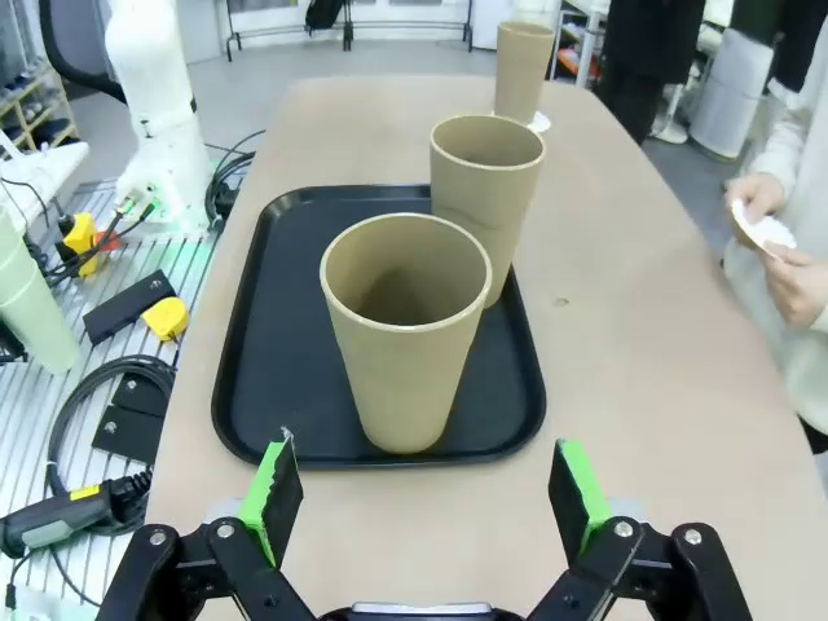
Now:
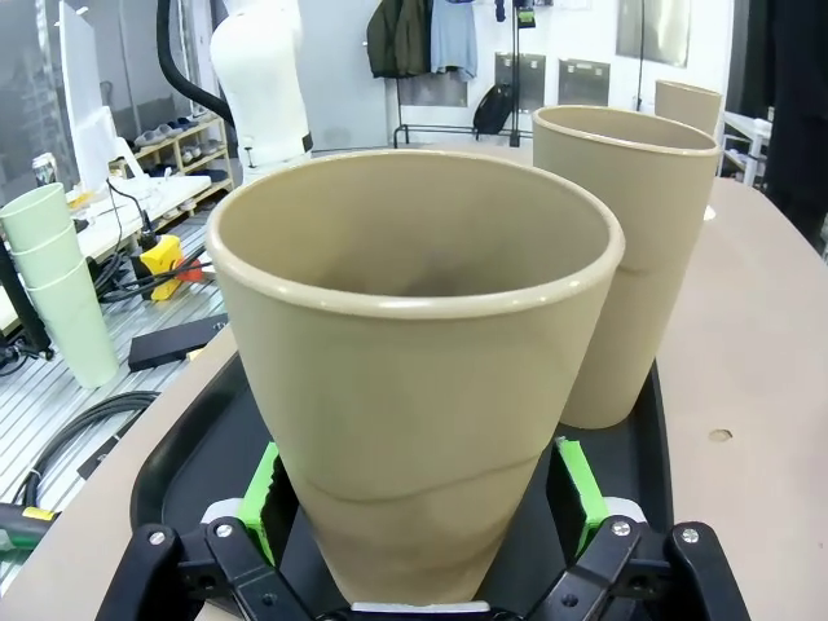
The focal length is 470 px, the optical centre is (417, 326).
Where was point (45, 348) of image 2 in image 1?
[21, 353]
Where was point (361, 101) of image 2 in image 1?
[191, 17]
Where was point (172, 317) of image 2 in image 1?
[107, 287]
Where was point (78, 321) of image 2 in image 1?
[44, 319]
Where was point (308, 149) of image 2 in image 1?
[195, 110]
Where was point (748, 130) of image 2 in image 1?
[585, 6]
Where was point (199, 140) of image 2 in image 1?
[38, 94]
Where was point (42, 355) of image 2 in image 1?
[17, 360]
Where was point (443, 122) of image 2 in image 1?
[274, 24]
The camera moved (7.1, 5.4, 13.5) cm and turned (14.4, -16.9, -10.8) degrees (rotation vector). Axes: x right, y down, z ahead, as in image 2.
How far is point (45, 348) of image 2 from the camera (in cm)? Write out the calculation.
Same point in image 1: (21, 353)
Lens distortion: too large to triangulate
Depth ≈ 42.9 cm
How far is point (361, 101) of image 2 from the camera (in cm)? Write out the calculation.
Same point in image 1: (191, 17)
Lens distortion: too large to triangulate
Depth ≈ 376.5 cm
